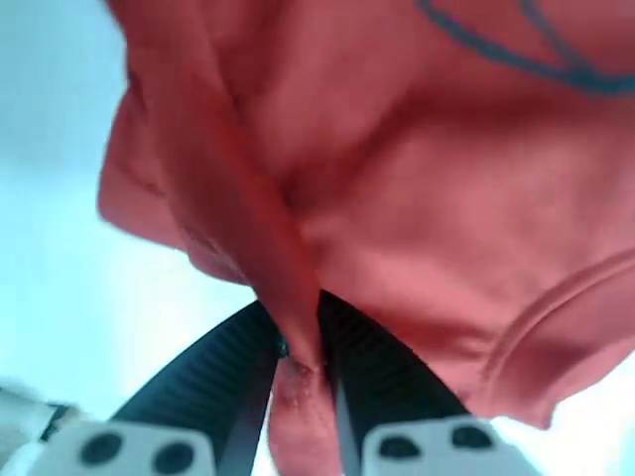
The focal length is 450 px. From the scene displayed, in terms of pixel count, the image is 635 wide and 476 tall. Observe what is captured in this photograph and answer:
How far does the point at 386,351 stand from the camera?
103 millimetres

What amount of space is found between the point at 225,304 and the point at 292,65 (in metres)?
0.09

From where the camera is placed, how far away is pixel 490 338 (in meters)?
0.15

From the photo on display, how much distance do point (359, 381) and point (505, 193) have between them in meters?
0.07

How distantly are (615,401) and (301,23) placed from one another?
0.17 metres

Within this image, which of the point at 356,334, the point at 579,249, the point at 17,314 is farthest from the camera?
the point at 17,314

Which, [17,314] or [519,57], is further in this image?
[17,314]

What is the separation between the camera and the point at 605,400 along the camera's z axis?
0.17m

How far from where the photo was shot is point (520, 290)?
143 mm

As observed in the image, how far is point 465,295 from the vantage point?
0.14 metres

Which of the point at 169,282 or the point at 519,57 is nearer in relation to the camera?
the point at 519,57

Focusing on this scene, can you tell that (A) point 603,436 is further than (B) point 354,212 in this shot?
Yes

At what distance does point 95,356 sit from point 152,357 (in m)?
0.02

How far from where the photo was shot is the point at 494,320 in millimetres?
149

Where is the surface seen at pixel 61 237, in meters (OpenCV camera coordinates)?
(-0.087, 0.002, 0.156)

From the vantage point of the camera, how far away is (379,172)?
0.13 metres

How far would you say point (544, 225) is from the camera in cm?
13.2

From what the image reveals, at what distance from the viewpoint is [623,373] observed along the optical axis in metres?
0.16

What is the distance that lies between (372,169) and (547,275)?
6.5cm

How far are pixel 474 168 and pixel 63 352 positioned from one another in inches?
6.79

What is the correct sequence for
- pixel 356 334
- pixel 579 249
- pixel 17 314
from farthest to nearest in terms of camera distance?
pixel 17 314 > pixel 579 249 > pixel 356 334

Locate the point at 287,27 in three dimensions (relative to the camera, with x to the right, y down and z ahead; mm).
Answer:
(-6, -51, 114)

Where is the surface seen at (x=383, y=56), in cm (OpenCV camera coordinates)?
(1.8, -4.5, 11.7)
